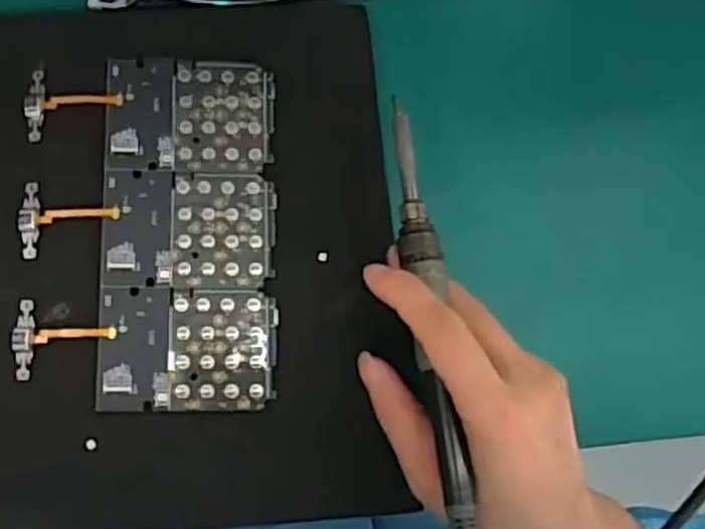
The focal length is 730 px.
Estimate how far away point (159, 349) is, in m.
0.331
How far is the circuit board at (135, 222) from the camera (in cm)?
34.2
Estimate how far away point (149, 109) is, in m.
0.349
